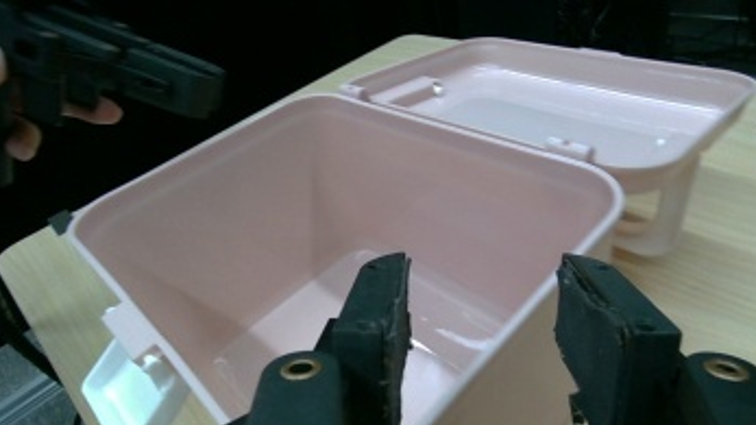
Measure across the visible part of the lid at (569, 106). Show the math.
Actual span ≈ 22.3 cm
Edges: (367, 74), (720, 131)
Span in the image = √((720 − 367)² + (131 − 74)²) = 358 px
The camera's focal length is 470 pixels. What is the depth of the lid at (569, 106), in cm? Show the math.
Distance = focal length × actual span ÷ span in the image = 470 × 22.3 ÷ 358 = 29.3 cm
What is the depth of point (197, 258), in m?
0.280
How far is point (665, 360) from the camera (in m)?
0.069
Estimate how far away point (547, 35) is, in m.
1.662
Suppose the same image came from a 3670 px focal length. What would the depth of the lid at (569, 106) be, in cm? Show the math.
Distance = focal length × actual span ÷ span in the image = 3670 × 22.3 ÷ 358 = 228.6 cm
